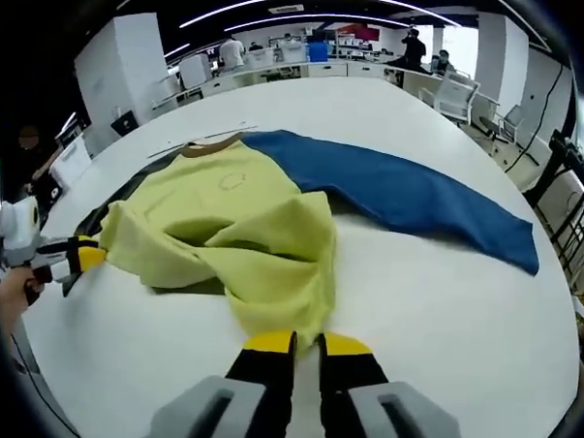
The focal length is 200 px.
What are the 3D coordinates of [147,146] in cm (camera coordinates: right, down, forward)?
(-42.5, -22.1, 46.4)

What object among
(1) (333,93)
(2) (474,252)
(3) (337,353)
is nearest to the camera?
(3) (337,353)

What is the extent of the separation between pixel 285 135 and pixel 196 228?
0.198 meters

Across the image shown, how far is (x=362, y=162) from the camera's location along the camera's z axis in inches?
8.84

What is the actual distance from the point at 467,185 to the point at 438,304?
18.0 cm

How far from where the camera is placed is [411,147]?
252mm

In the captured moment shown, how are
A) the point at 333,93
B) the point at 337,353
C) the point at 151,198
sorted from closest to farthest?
1. the point at 337,353
2. the point at 151,198
3. the point at 333,93

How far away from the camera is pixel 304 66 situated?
1.660m

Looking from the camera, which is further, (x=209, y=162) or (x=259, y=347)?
(x=209, y=162)

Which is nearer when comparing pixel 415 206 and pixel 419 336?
pixel 419 336

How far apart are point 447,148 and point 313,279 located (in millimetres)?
315

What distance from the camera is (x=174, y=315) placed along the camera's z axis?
5.14 inches

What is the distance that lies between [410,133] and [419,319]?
0.308 meters

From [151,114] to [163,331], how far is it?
2.874m

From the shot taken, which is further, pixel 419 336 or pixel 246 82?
pixel 246 82

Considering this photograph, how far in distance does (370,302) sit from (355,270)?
0.087 ft

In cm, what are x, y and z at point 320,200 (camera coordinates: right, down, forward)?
(1.8, -1.2, 13.3)

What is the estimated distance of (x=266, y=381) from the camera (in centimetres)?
5.7

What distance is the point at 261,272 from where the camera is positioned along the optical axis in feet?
0.432

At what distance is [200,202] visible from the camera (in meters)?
0.213

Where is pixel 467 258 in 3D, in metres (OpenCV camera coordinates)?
(0.152, 0.031, 0.126)

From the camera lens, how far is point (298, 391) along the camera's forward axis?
0.287 ft

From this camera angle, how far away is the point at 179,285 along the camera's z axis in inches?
5.70
